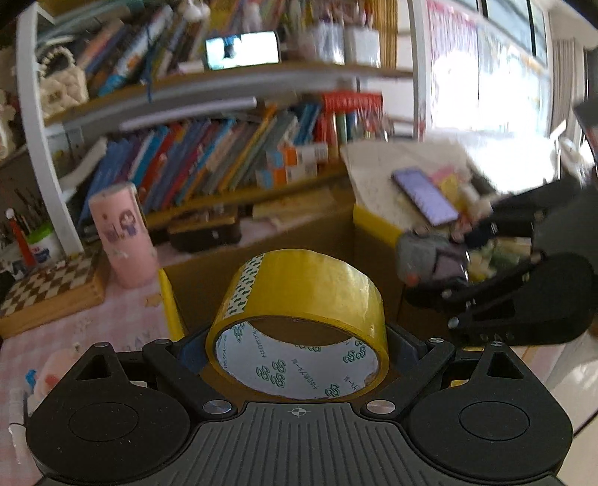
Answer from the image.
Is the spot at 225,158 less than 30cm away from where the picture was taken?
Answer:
No
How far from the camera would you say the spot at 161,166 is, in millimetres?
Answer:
540
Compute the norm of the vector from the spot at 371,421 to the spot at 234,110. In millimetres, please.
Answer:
652
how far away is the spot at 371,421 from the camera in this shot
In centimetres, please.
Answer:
5.6
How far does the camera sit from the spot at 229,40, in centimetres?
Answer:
43.8
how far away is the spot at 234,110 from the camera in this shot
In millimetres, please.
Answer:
563
